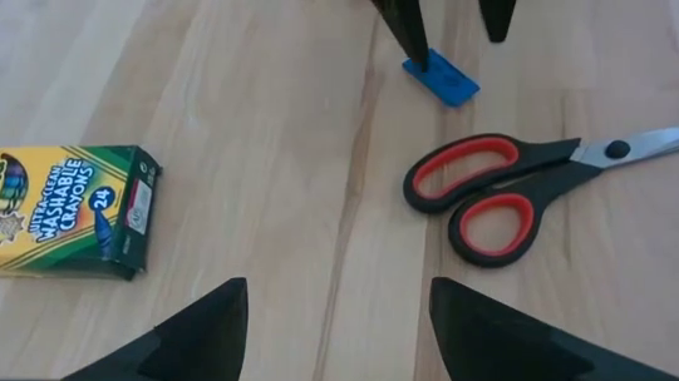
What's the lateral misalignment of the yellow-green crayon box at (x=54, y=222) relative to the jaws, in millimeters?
It's 147 millimeters left.

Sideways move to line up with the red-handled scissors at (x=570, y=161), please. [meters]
I'd say 0.135 meters right.

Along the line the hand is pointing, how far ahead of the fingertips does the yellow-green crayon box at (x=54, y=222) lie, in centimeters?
Estimated 11.2 centimeters.

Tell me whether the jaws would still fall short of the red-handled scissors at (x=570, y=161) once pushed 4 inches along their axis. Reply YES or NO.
YES.

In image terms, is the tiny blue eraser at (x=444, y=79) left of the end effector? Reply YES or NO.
NO.

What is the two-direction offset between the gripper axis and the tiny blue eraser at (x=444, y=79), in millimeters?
You'd move 76 millimeters right and 56 millimeters up.

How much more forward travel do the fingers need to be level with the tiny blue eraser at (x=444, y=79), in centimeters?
17.1 centimeters in the pointing direction.

